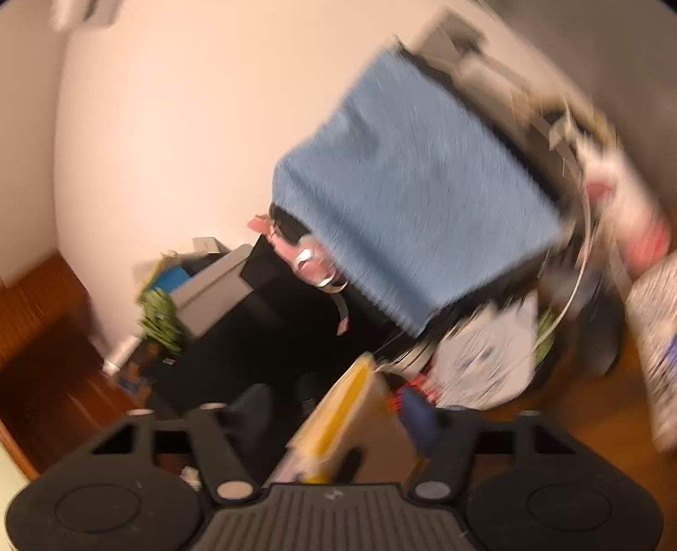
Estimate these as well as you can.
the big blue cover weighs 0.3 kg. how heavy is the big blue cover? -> the big blue cover weighs 0.3 kg.
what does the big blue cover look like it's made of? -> fabric, maybe towel cloth
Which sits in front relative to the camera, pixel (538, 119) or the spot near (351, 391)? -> the spot near (351, 391)
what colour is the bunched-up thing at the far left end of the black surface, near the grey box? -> green
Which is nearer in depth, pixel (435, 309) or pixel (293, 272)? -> pixel (435, 309)
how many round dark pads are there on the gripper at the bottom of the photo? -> two
